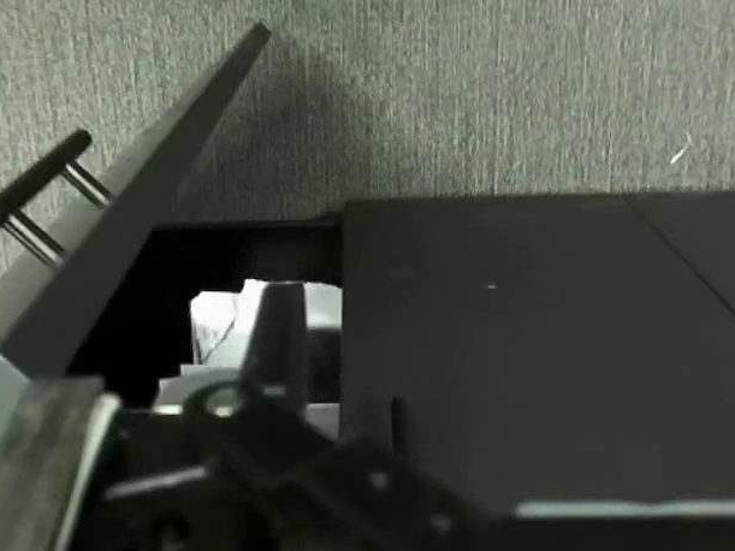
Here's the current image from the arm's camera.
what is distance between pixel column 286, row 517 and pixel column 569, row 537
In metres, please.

I get 0.029 m.

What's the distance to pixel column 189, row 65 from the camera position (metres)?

I'd say 1.060 m.

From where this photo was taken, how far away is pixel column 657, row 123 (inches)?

Close to 42.3 in.

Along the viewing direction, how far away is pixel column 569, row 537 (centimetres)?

Roughly 9.0 cm.

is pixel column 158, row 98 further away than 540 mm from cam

Yes.

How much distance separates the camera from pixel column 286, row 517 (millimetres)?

95 mm or so.

